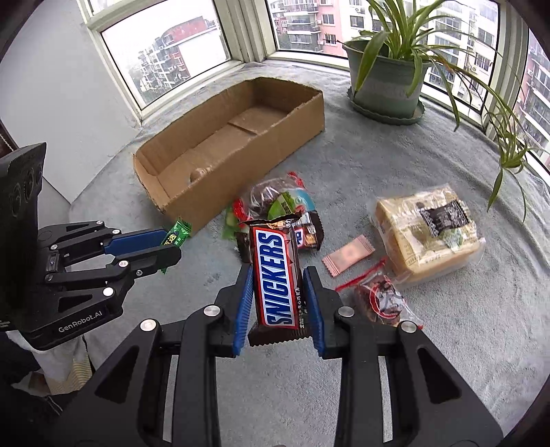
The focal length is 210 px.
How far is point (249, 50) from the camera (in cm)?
52.5
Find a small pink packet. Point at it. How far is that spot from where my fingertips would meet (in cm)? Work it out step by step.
Where the fingertips would meet: at (277, 275), depth: about 12.9 cm
Small pink packet: at (347, 253), depth: about 19.0 cm
Ahead = object depth - fingertip depth = 19.0 - 12.9 = 6.1 cm
Right of the fingertips: about 6.6 cm
Down from the fingertips: about -0.2 cm
Straight-line distance = sqrt(ahead^2 + right^2 + down^2) = sqrt(6.1^2 + 6.6^2 + (-0.2)^2) = 9.0 cm
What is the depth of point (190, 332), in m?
0.06
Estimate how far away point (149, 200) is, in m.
0.29
